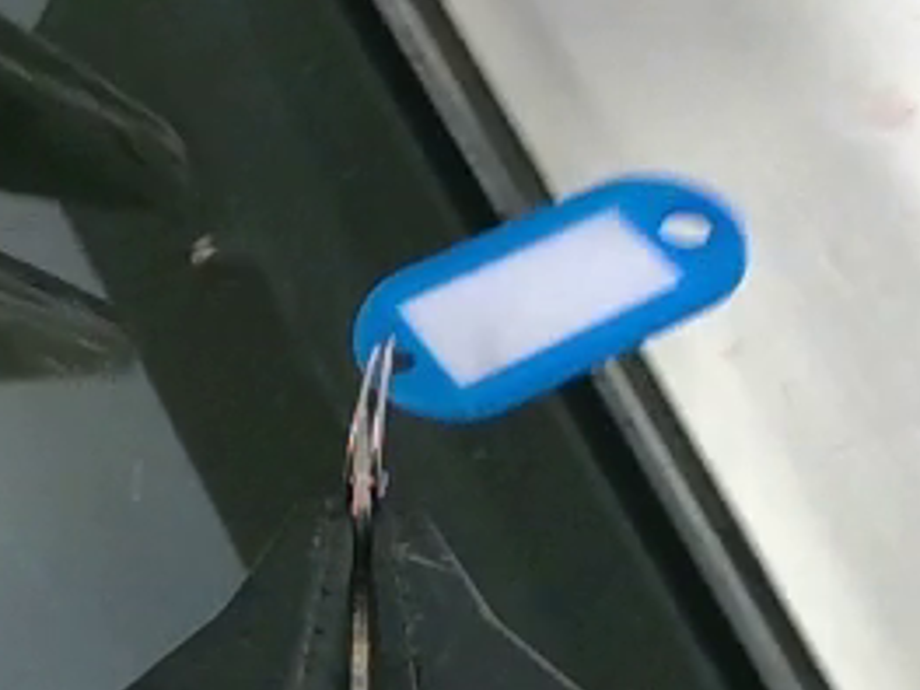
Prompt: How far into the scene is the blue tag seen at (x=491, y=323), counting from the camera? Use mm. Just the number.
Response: 156

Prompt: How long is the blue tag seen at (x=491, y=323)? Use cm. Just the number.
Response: 4.5

